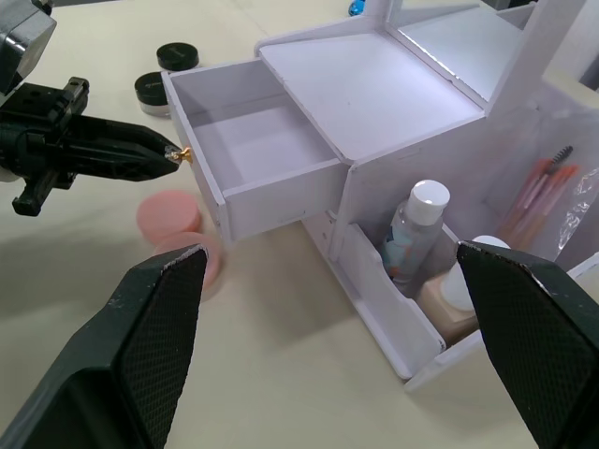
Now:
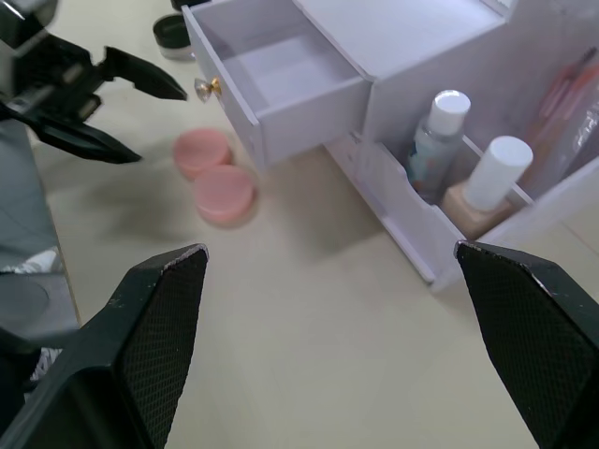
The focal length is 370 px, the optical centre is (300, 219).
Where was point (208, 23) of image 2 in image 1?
[187, 89]
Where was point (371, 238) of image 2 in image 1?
[344, 324]
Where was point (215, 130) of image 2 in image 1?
[186, 194]
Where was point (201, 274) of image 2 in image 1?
on the gripper
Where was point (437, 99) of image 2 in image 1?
[415, 188]
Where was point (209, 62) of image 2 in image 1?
[182, 130]
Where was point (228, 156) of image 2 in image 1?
[197, 223]
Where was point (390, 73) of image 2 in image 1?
[368, 159]
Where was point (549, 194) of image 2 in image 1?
hidden
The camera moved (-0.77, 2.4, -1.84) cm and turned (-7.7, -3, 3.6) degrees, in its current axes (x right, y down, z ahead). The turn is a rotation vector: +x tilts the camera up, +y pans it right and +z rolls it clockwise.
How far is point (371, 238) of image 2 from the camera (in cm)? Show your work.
Same point in image 1: (344, 324)
Lens distortion: small
Without the rotation = (344, 324) rotated by (7.7, 3, -3.6) degrees = (367, 269)
Disparity in y = 269 - 238 = 31 px
Pixels from centre = 269 - 219 = 50 px
Depth = (focal length * move down - pixels from centre * move ahead) / disparity = (370 * 2.4 - 50 * (-1.84)) / 31 = (888 - (-92)) / 31 = 980 / 31 = 31.6 cm
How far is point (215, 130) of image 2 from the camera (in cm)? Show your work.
Same point in image 1: (186, 194)
Lens distortion: small
Without the rotation = (186, 194) rotated by (7.7, 3, -3.6) degrees = (202, 151)
Disparity in y = 151 - 130 = 21 px
Pixels from centre = 151 - 219 = -68 px
Depth = (focal length * move down - pixels from centre * move ahead) / disparity = (370 * 2.4 - (-68) * (-1.84)) / 21 = (888 - 125.12) / 21 = 762.88 / 21 = 36.3 cm
